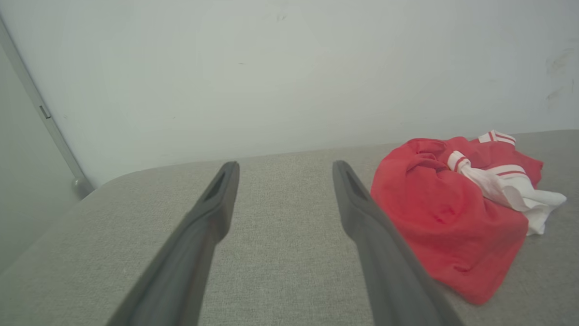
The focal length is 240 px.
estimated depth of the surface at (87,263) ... 27.5 centimetres.
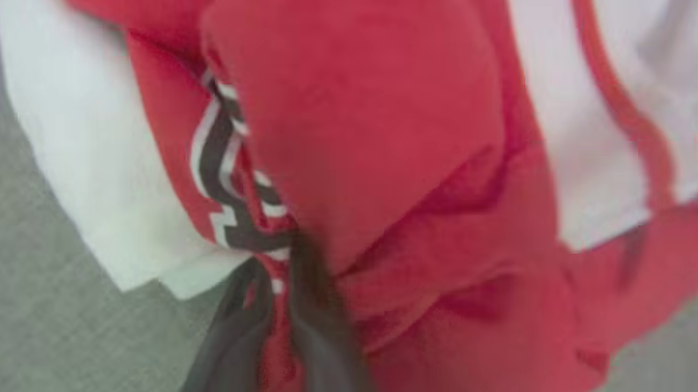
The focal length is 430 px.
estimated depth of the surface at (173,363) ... 11.5 centimetres.
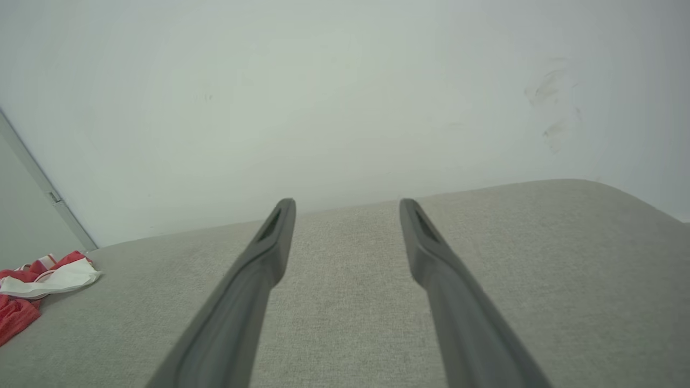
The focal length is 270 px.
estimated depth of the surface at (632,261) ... 25.1 centimetres.
